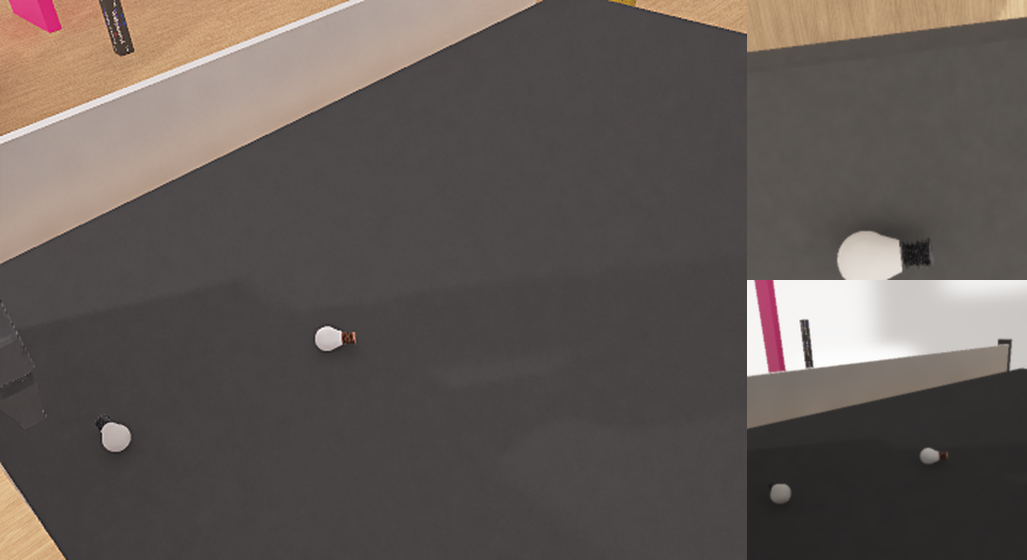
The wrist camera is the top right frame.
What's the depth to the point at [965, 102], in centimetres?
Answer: 24.0 centimetres.
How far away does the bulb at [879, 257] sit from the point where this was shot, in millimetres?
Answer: 245 millimetres.
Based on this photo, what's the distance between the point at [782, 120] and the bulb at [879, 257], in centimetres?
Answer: 7.2 centimetres.
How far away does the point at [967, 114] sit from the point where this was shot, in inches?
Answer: 9.5 inches.
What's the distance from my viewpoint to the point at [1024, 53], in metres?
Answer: 0.233 metres.
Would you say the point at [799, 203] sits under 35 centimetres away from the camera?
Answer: Yes.
